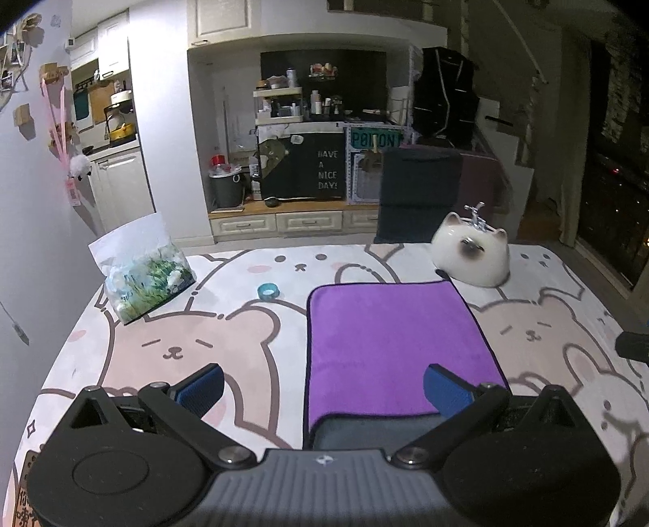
white cat-shaped ceramic pot position in the image = <473, 260>
purple towel position in the image = <390, 345>
which farther the spot at <145, 206> or the spot at <179, 498> = The spot at <145, 206>.
